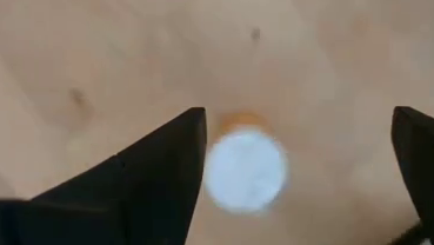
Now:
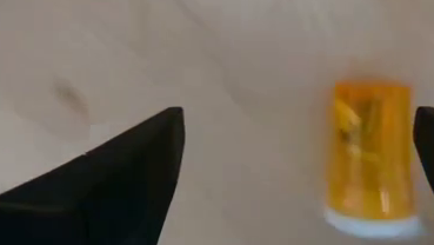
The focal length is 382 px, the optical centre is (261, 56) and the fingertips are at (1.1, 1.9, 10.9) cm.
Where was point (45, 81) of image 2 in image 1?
[61, 86]
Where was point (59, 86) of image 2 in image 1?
[72, 90]
